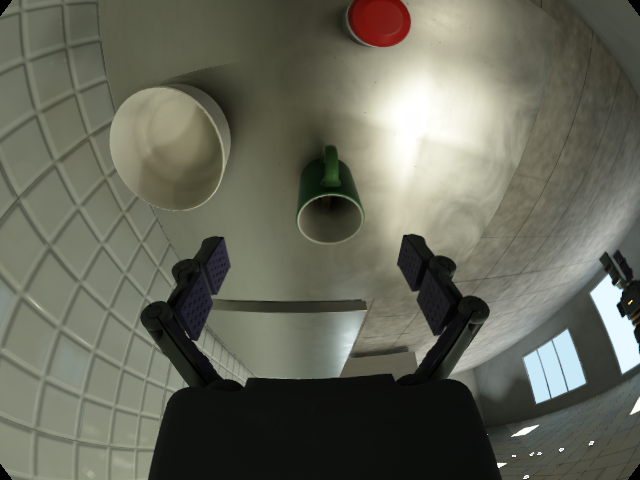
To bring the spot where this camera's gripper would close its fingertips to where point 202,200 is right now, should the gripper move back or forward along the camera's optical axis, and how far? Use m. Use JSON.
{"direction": "forward", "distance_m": 0.136}

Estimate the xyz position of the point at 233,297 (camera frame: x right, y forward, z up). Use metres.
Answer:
(-0.224, 0.569, -0.149)

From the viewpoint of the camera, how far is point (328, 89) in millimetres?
244

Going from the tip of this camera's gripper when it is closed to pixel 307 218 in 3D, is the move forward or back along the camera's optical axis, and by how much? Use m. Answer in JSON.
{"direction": "forward", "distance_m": 0.169}

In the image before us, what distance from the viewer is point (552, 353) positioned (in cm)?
355.8

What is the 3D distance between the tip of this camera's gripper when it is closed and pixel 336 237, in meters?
0.163

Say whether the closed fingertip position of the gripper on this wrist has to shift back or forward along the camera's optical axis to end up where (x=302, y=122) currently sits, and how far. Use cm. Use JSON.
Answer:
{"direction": "forward", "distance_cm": 13.4}

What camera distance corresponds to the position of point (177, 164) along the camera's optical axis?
298 mm

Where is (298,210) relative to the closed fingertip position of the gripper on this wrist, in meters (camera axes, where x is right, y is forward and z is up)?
(-0.020, 0.118, 0.039)

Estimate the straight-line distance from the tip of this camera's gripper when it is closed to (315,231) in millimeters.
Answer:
165

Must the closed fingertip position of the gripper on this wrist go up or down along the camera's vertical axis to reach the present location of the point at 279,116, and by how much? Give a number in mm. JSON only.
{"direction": "up", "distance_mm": 162}

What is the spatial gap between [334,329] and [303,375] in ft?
2.835

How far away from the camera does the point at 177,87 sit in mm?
177

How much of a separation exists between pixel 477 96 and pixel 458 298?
12.29 inches

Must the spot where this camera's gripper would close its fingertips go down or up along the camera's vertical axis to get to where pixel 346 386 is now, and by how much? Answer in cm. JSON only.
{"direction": "down", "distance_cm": 2.9}

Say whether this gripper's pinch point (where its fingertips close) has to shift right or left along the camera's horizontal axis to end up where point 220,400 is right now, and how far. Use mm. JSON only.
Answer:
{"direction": "left", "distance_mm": 18}

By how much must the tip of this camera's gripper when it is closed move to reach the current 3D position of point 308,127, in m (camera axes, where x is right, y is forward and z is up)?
(-0.011, 0.140, 0.151)

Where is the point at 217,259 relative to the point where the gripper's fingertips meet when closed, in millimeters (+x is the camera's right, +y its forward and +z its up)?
(-53, -19, -5)

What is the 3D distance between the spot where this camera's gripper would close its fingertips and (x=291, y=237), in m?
0.285

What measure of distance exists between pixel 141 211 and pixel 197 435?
0.629 m
